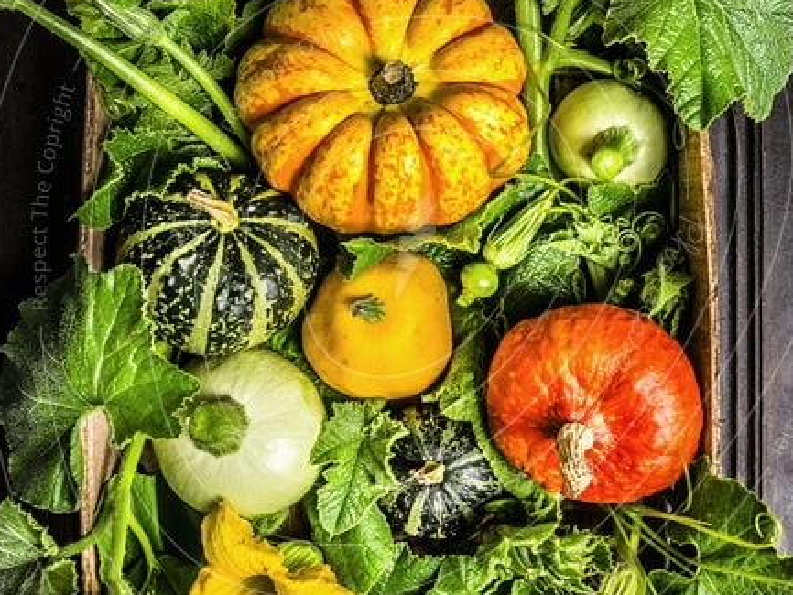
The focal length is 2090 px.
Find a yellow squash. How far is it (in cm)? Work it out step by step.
Location: (385, 99)
Edges: (242, 63), (528, 136)
Span in pixels = √((528 − 242)² + (136 − 63)²) = 295 px
Physical span ≈ 14.7 cm
Depth = focal length × physical span / span in pixels = 2090 × 14.7 / 295 = 104.1 cm
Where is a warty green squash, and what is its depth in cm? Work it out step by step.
Location: (218, 260)
Edges: (125, 220), (306, 297)
Span in pixels = √((306 − 125)² + (297 − 220)²) = 197 px
Physical span ≈ 10.0 cm
Depth = focal length × physical span / span in pixels = 2090 × 10.0 / 197 = 106.1 cm
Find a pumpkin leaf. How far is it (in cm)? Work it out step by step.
Location: (83, 379)
Edges: (32, 504), (129, 266)
Span in pixels = √((129 − 32)² + (504 − 266)²) = 257 px
Physical span ≈ 12.8 cm
Depth = focal length × physical span / span in pixels = 2090 × 12.8 / 257 = 104.1 cm
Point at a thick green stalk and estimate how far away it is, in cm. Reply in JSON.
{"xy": [533, 74], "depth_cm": 108.4}
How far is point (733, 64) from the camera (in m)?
1.036
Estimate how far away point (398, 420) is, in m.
1.098
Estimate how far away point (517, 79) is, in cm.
105.8
